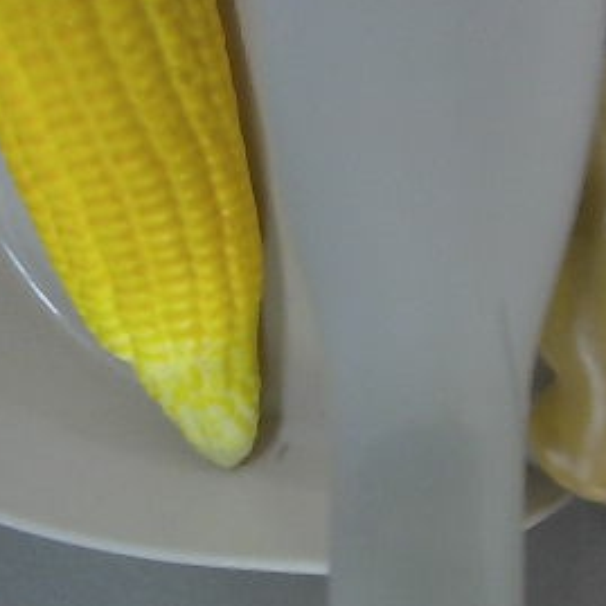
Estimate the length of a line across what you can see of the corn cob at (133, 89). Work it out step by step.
True size ≈ 4.5 cm
Endpoints: (0, 146), (224, 52)
Size in the image = √((224 − 0)² + (146 − 52)²) = 243 px
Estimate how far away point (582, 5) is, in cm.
13.5
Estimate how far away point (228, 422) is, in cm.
21.3
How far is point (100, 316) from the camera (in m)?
0.204
